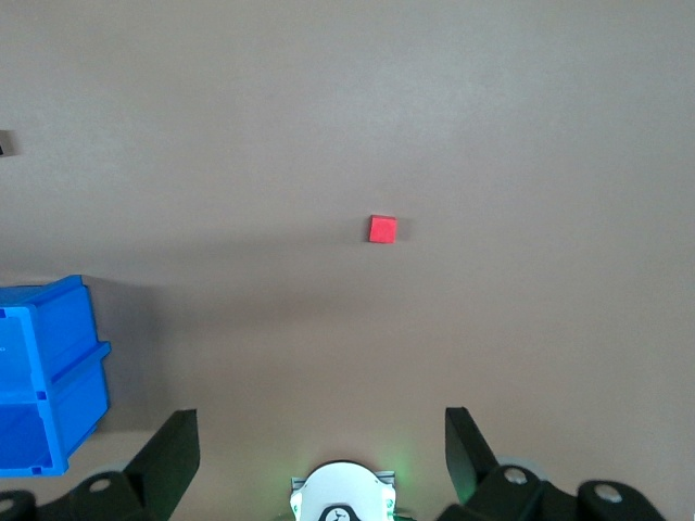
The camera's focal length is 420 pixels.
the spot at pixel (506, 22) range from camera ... 22.5 in
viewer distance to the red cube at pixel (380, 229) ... 24.1 in
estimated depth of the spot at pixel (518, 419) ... 28.3 in
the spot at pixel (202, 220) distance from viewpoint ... 25.3 in
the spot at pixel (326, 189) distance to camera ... 24.8 in
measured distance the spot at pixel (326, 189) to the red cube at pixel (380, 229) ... 4.0 in
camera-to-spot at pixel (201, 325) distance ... 27.0 in
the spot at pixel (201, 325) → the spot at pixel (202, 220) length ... 6.8 in
